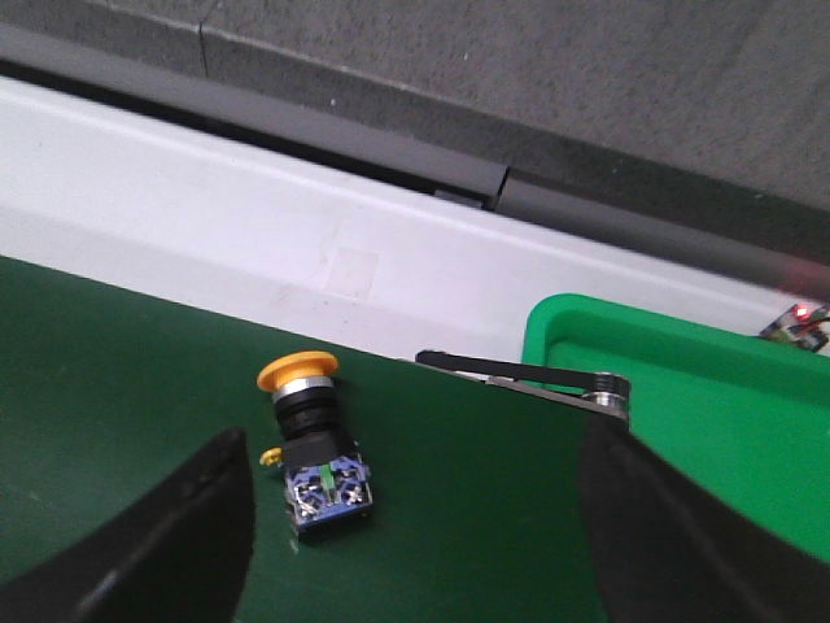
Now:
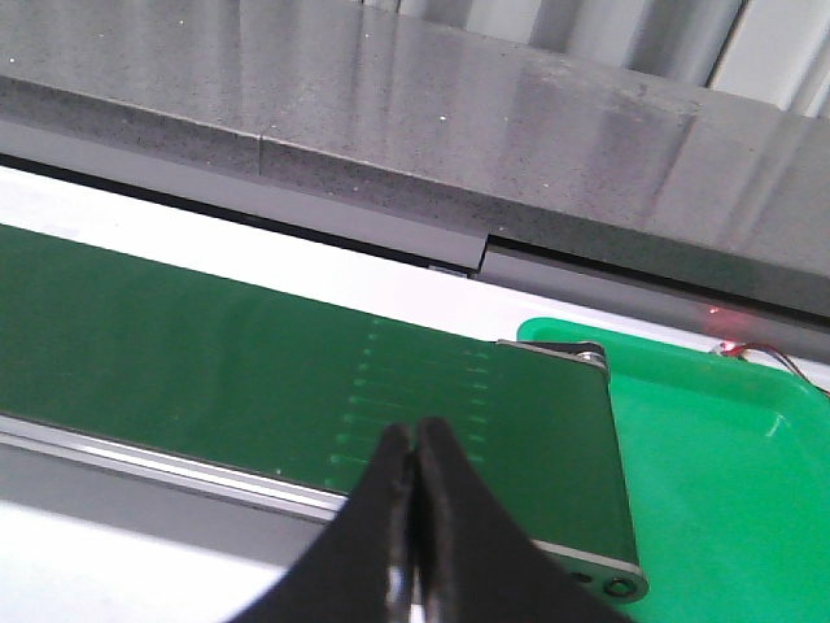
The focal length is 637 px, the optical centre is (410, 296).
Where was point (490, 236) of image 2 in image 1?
[511, 169]
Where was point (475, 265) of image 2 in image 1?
[492, 193]
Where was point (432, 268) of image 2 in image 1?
[439, 194]
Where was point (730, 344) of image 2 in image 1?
[806, 307]
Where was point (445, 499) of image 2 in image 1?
on the gripper
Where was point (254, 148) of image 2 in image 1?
[194, 44]
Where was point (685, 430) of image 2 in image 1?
[723, 445]
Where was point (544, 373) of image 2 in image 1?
[543, 433]
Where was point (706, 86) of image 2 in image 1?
out of view
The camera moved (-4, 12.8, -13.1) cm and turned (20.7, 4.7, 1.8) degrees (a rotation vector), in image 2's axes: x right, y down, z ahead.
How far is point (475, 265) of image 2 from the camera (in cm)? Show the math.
Same point in image 1: (492, 193)
Lens distortion: small
Without the rotation = (492, 193) rotated by (-20.7, -4.7, -1.8) degrees = (440, 424)
Parallax in y = 424 − 265 = 159 px
Pixels from centre = 424 − 296 = 128 px
Depth = (focal length × move down − pixels from centre × move ahead) / parallax = (637 × 12.8 − 128 × (-13.1)) / 159 = (8153.6 − (-1676.8)) / 159 = 9830.4 / 159 = 61.8 cm
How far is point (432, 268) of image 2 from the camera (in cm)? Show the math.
Same point in image 1: (439, 194)
Lens distortion: small
Without the rotation = (439, 194) rotated by (-20.7, -4.7, -1.8) degrees = (387, 427)
Parallax in y = 427 − 268 = 159 px
Pixels from centre = 427 − 296 = 131 px
Depth = (focal length × move down − pixels from centre × move ahead) / parallax = (637 × 12.8 − 131 × (-13.1)) / 159 = (8153.6 − (-1716.1)) / 159 = 9869.7 / 159 = 62.1 cm
